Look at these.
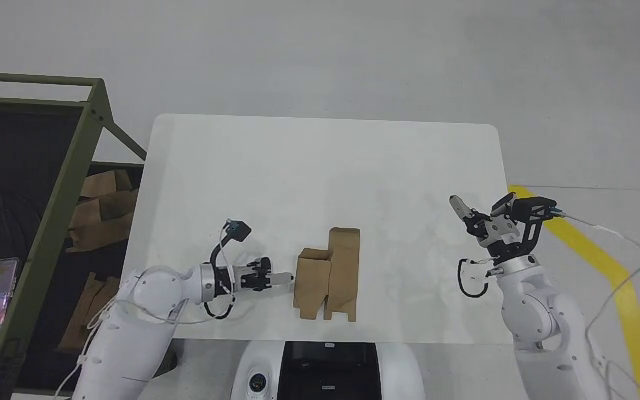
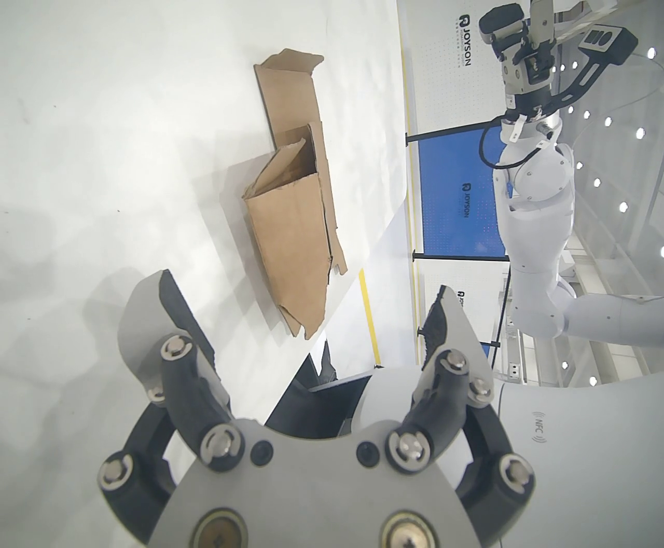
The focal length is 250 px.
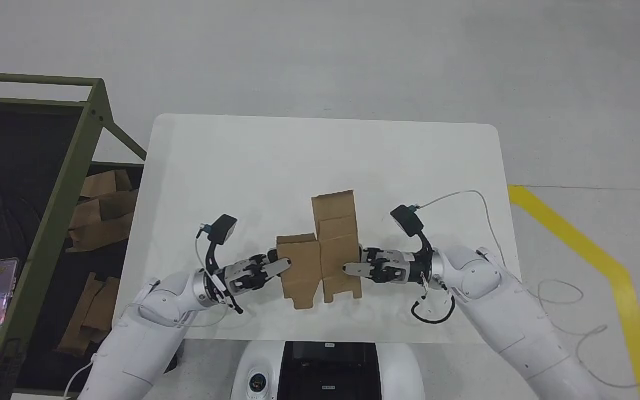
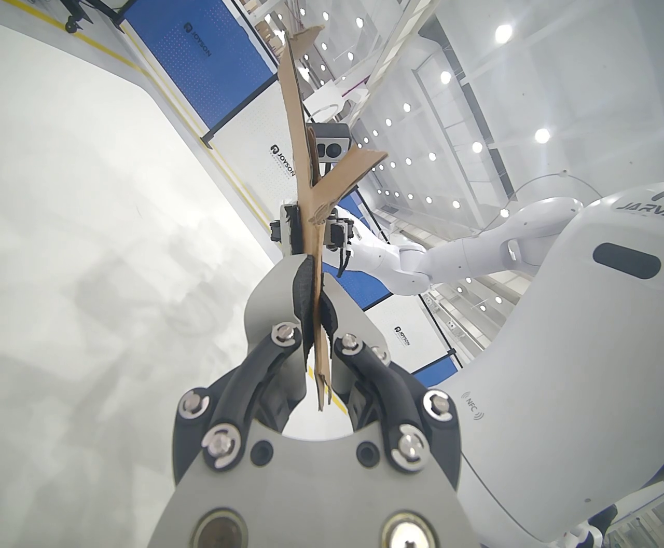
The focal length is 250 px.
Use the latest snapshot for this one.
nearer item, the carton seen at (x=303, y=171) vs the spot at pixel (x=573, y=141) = the carton seen at (x=303, y=171)
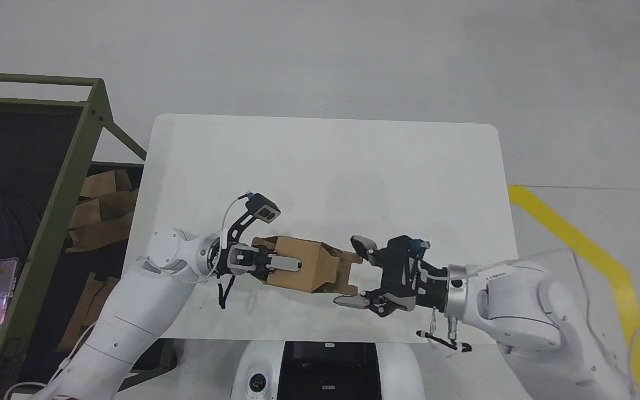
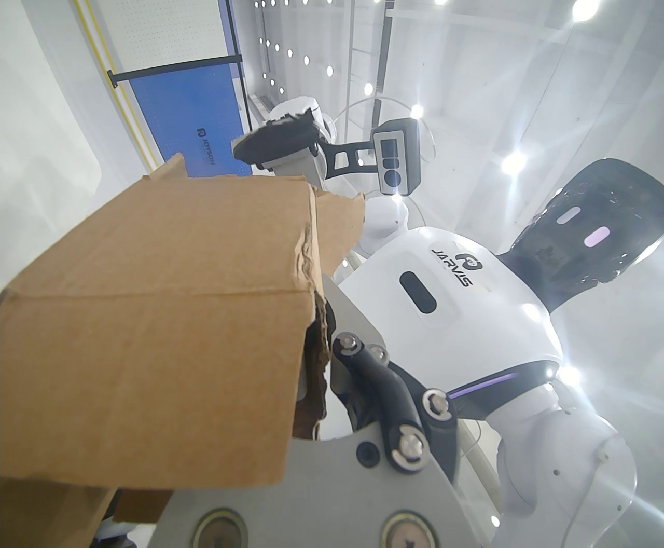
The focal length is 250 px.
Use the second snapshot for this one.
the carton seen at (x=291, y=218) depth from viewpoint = 18.6 centimetres
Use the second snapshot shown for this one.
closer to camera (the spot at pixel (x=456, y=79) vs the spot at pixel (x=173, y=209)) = the spot at pixel (x=173, y=209)
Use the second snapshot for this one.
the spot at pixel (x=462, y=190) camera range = 276.9 centimetres
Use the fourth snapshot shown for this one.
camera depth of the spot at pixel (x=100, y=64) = 167.6 centimetres
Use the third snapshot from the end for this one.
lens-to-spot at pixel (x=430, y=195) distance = 688.0 centimetres
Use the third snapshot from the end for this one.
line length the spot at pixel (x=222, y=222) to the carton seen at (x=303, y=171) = 48.0 centimetres
